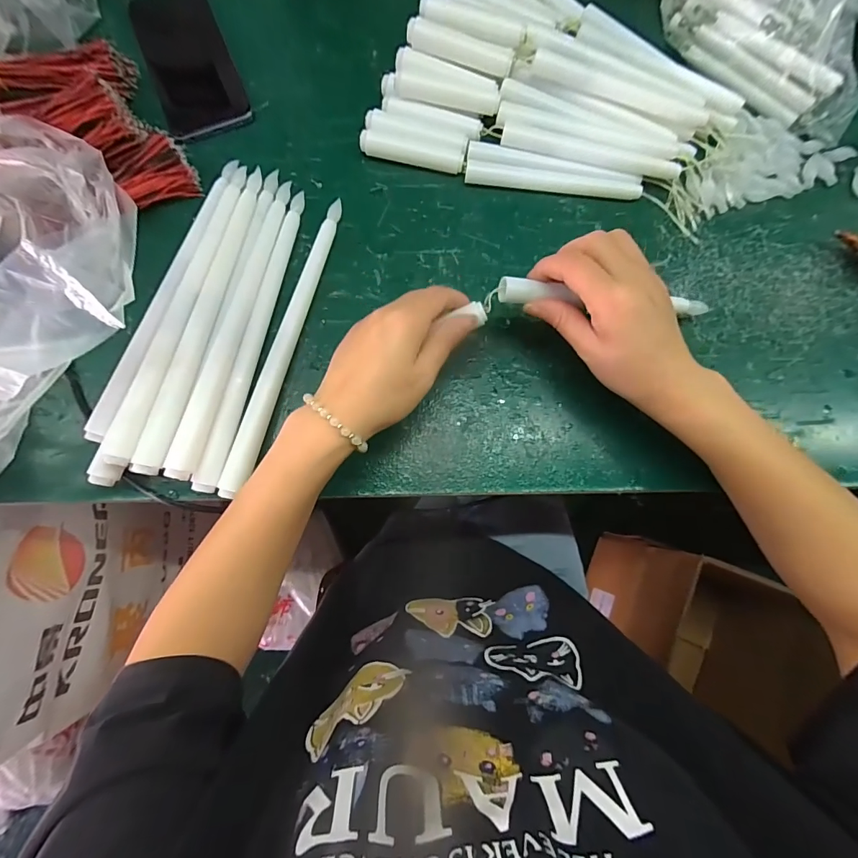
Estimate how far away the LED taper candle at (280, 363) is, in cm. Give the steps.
Endpoints: (341, 201), (227, 497)
Physical size ≈ 25.0 cm
Size in pixels = √((341 - 227)² + (497 - 201)²) = 317 px
Focal length ≈ 410 px
Depth = focal length × physical size / size in pixels = 410 × 25.0 / 317 = 32.3 cm
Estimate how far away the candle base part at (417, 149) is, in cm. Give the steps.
Endpoints: (359, 141), (463, 163)
Physical size ≈ 9.1 cm
Size in pixels = √((463 - 359)² + (163 - 141)²) = 106 px
Depth = focal length × physical size / size in pixels = 410 × 9.1 / 106 = 35.2 cm
